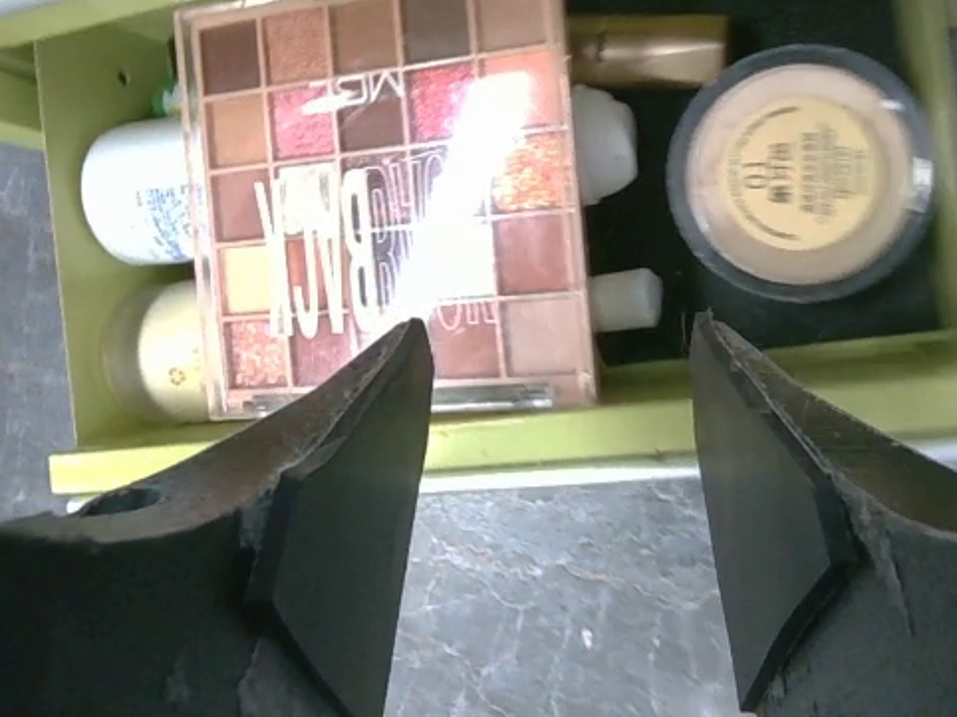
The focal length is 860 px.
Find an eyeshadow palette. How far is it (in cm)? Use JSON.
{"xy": [376, 120], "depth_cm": 20.7}
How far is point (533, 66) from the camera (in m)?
0.198
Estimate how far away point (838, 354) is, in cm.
22.5
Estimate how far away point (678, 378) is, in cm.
21.0
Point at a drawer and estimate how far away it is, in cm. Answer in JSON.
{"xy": [908, 370], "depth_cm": 18.5}
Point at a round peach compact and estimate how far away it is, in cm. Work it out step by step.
Pixel: (803, 165)
Opposite edges: (668, 173), (932, 173)
Apparent span = 932 - 668 = 264 px
Real span ≈ 6.2 cm
Depth = focal length · real span / apparent span = 860 · 6.2 / 264 = 20.2 cm
